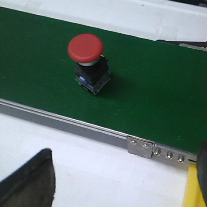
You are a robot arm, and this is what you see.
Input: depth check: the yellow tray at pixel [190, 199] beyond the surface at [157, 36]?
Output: No.
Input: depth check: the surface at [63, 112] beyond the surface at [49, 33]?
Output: No.
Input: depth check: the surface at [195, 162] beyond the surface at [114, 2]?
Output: No.
